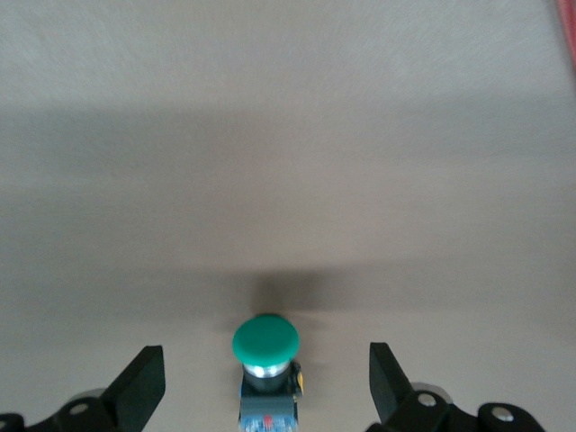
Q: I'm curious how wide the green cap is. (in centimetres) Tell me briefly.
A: Something like 3.9cm.
